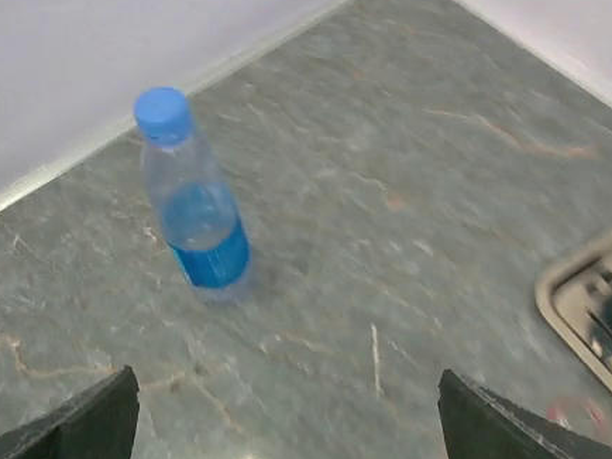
true width of the blue cap located at (x=164, y=122):
3.2 cm
lens-to-blue cap located at (x=164, y=122) distance:
32.2 cm
the blue-labelled bottle located at (x=195, y=206) camera depth:
38.5 cm
the blue-labelled bottle located at (x=195, y=206) breadth:
5.4 cm
